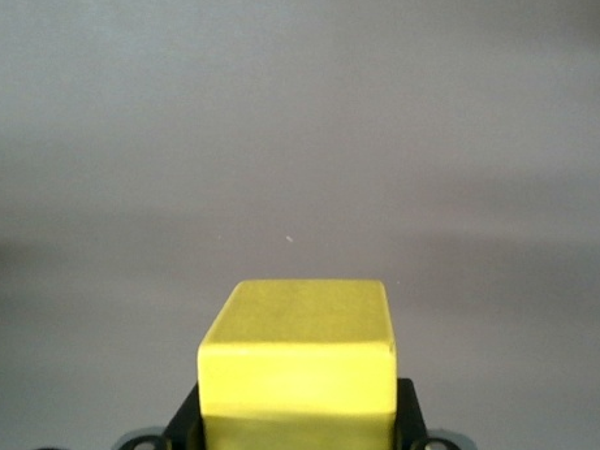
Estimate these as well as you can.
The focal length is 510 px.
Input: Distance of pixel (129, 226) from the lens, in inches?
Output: 17.8 inches
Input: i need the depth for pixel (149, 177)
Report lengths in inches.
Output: 17.2 inches
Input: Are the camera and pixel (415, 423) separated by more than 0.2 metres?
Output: No
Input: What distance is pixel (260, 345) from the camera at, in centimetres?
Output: 12.7 centimetres
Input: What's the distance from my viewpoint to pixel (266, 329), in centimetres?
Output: 13.5 centimetres
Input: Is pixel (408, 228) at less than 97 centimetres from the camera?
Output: Yes
